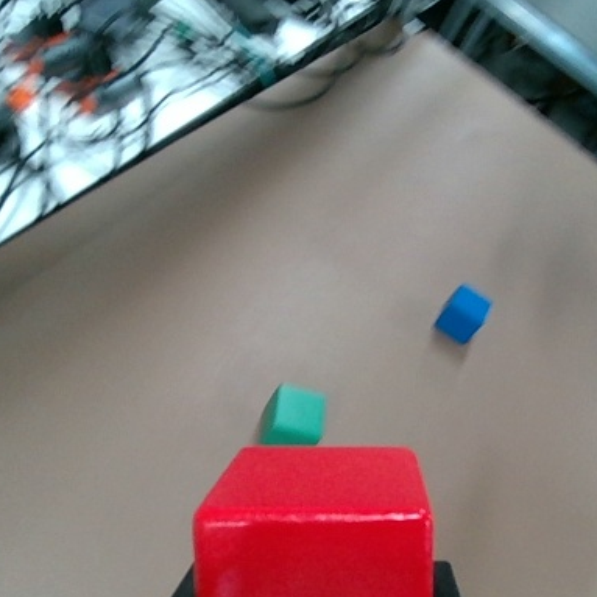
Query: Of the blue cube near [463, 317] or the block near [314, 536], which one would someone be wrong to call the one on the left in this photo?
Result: the blue cube
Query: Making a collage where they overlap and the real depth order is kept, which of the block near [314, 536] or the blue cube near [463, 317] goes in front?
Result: the block
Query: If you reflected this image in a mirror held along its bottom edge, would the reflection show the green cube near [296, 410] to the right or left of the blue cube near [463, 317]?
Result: left
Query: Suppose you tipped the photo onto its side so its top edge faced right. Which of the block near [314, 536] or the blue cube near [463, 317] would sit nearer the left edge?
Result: the block
